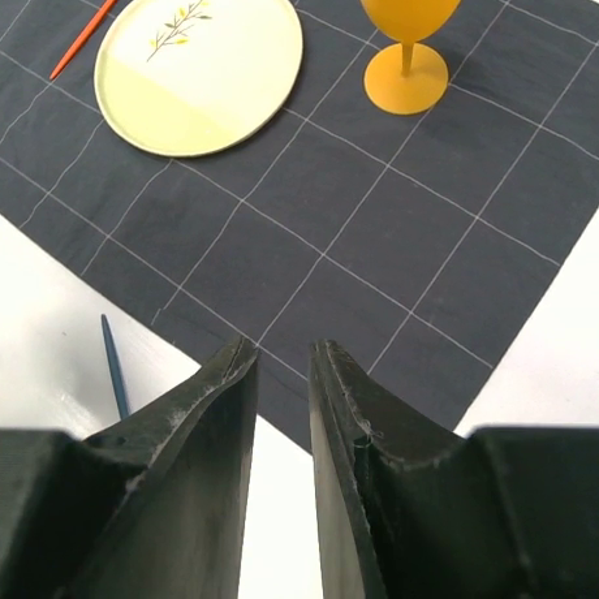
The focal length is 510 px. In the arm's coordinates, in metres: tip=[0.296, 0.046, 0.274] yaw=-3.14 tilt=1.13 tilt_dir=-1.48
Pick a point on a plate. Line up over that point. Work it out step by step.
Plate: at (197, 64)
Spot straight below the gripper: (344, 390)
Offset right in the picture ≈ -0.138 m
Offset up in the picture ≈ 0.312 m
Picture right, in the arm's axes = (cos(yaw), sin(yaw)) = (cos(-3.14), sin(-3.14)) = (-1.000, -0.002)
Picture up, in the arm's axes = (-sin(yaw), cos(yaw)) = (0.002, -1.000)
Move = offset right * picture right + offset up * picture up = -0.138 * (-1.000, -0.002) + 0.312 * (0.002, -1.000) = (0.139, -0.312) m
New position = tip + move = (0.296, 0.046) + (0.139, -0.312) = (0.435, -0.266) m
Distance to move = sqrt(0.139^2 + (-0.312)^2) = 0.342 m
Lined up to begin with (within 0.02 m)? 0.342 >= 0.02, so no
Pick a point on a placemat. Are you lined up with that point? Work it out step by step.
Placemat: at (408, 240)
Spot straight below the gripper: (344, 390)
Offset right in the picture ≈ 0.055 m
Offset up in the picture ≈ 0.123 m
Picture right, in the arm's axes = (cos(yaw), sin(yaw)) = (cos(-3.14), sin(-3.14)) = (-1.000, -0.002)
Picture up, in the arm's axes = (-sin(yaw), cos(yaw)) = (0.002, -1.000)
Move = offset right * picture right + offset up * picture up = 0.055 * (-1.000, -0.002) + 0.123 * (0.002, -1.000) = (-0.055, -0.123) m
New position = tip + move = (0.296, 0.046) + (-0.055, -0.123) = (0.241, -0.077) m
Distance to move = sqrt((-0.055)^2 + (-0.123)^2) = 0.135 m
Lined up (within 0.02 m)? 0.135 >= 0.02, so no
